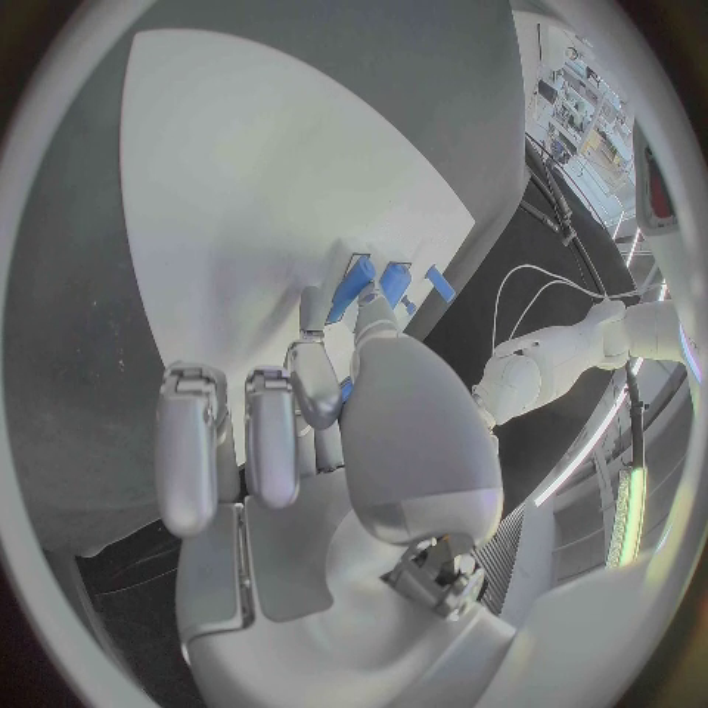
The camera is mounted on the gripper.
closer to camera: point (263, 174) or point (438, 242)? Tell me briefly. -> Point (263, 174), I think.
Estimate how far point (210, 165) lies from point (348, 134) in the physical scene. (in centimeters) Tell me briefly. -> Estimated: 6.3 centimetres.
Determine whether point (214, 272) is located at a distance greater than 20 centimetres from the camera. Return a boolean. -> False
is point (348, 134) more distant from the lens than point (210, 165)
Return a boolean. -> True
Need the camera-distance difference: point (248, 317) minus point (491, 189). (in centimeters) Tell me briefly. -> -11.1 centimetres.
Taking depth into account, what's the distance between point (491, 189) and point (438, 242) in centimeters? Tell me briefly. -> approx 14.8 centimetres
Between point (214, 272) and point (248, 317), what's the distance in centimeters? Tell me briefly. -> ~3.6 centimetres
